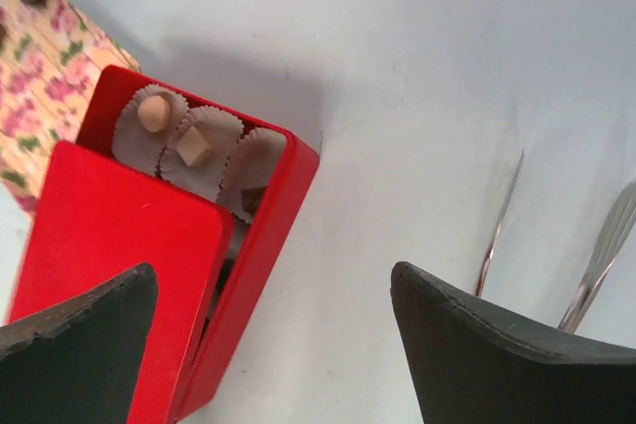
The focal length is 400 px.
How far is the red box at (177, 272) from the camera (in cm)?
35.4
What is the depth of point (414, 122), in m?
0.304
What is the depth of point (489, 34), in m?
0.288
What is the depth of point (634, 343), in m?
0.244
